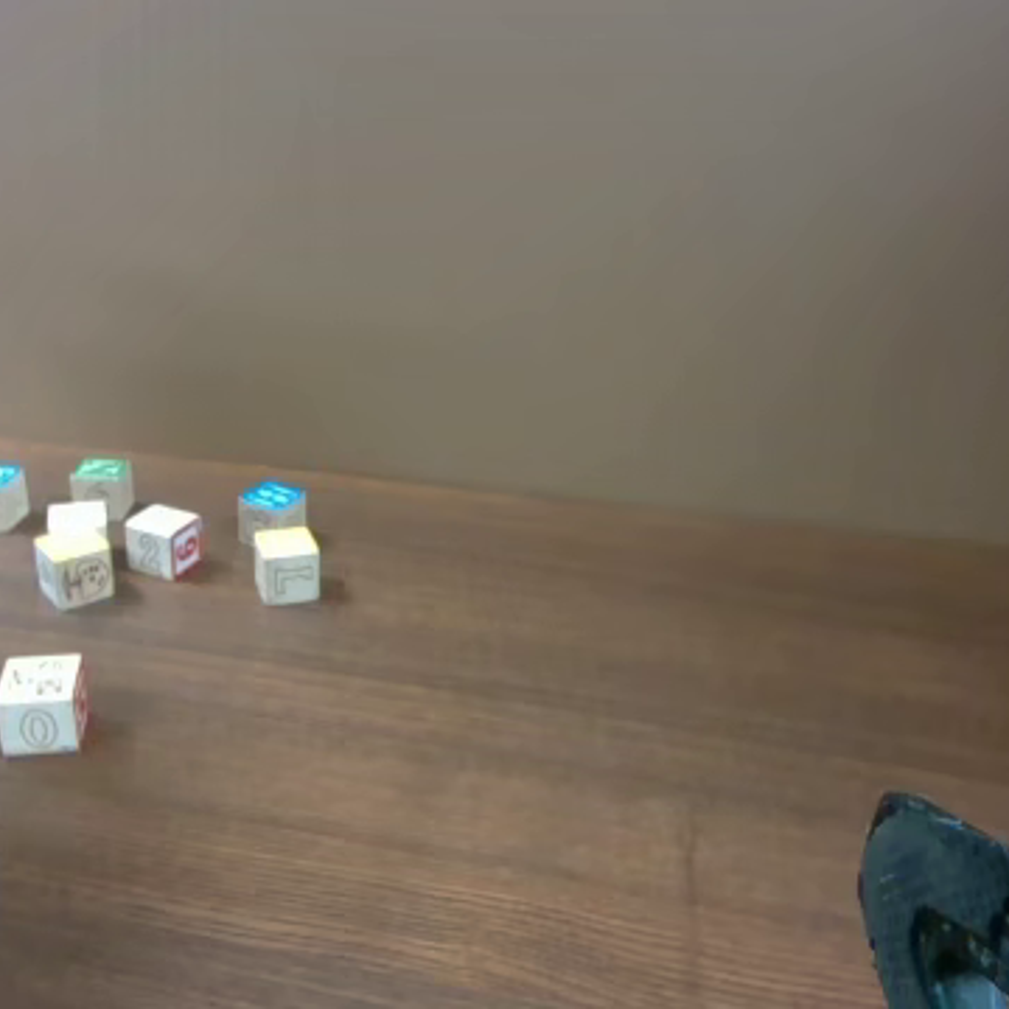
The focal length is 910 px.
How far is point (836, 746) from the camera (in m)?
0.40
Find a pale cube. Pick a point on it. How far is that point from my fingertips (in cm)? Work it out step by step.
Where the fingertips would meet: pixel (423, 835), depth ≈ 9.5 cm
Pale cube: pixel (37, 699), depth ≈ 35.9 cm
Forward = object depth - fingertip depth = 35.9 - 9.5 = 26.4 cm
Right of the fingertips ≈ -15.3 cm
Down from the fingertips ≈ 4.3 cm
Distance = √(forward² + right² + down²) = √(26.4² + (-15.3)² + 4.3²) = 30.8 cm
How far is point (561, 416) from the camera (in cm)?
61.4
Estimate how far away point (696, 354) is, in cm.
58.3
